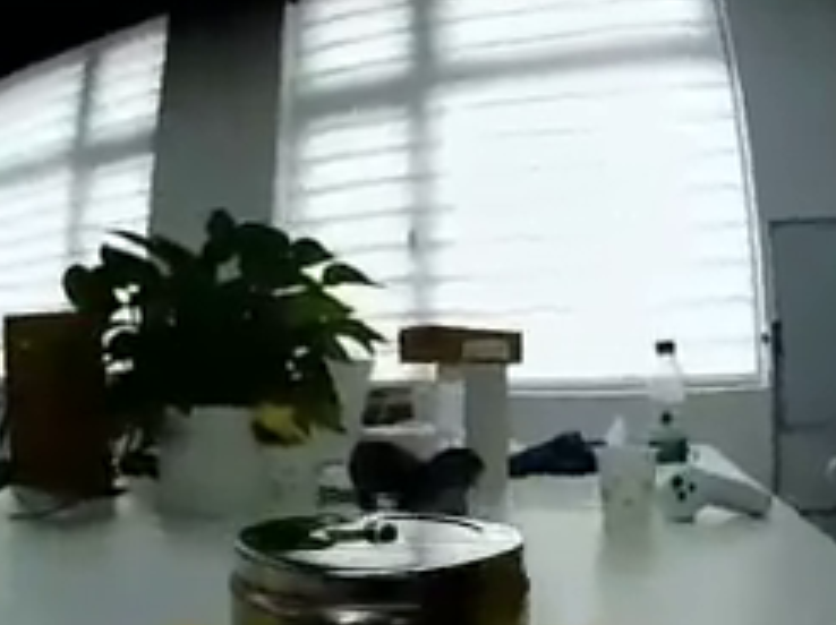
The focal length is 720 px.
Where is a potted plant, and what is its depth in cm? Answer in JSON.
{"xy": [222, 334], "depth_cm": 81.9}
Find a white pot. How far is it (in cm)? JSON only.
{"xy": [209, 450], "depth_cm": 77.6}
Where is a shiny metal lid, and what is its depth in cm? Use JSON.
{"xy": [368, 619], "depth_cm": 8.5}
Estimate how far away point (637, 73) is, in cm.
225.6
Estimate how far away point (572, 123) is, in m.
2.33
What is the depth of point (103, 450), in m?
0.88
